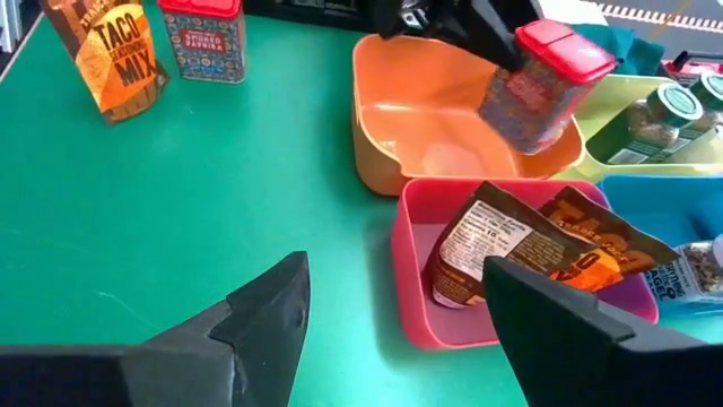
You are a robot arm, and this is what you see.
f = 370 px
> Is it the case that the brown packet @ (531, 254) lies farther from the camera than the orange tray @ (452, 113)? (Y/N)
N
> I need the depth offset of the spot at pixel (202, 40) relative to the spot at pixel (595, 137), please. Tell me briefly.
-2.7 inches.
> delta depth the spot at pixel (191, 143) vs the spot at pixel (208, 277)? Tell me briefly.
2.2 inches behind.
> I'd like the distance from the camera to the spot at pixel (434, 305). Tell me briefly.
It's 12.0 inches away.
